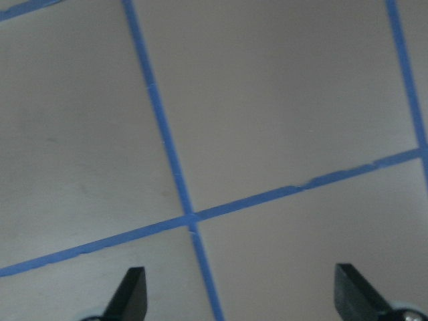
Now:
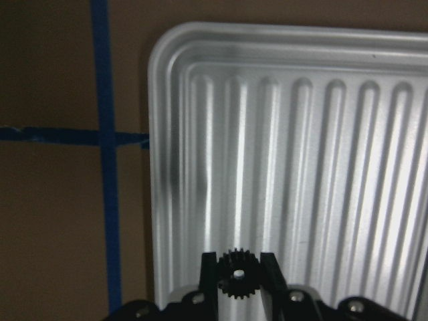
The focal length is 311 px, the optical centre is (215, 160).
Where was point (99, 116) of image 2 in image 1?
[415, 138]
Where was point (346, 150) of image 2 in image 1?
out of view
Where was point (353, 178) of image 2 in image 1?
out of view
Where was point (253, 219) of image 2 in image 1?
out of view
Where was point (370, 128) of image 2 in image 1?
out of view
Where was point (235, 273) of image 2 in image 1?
out of view
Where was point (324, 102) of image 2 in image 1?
out of view
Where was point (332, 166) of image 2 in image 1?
out of view
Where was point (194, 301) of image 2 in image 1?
on the gripper
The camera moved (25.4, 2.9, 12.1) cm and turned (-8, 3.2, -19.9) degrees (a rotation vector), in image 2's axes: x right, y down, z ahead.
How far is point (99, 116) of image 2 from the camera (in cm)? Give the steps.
Match in image 1: (415, 138)
Lens distortion: small
Without the rotation = (415, 138) rotated by (8, -3.2, 19.9) degrees = (395, 161)
Disparity in x = 395 − 99 = 296 px
Pixels from centre = 395 − 215 = 180 px
Depth = (focal length × move right − pixels from centre × move ahead) / disparity = (311 × 25.4 − 180 × 12.1) / 296 = (7899.4 − 2178) / 296 = 5721.4 / 296 = 19.3 cm
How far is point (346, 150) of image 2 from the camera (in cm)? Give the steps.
Match in image 1: out of view, so can't triangulate
Depth ≈ 19.6 cm
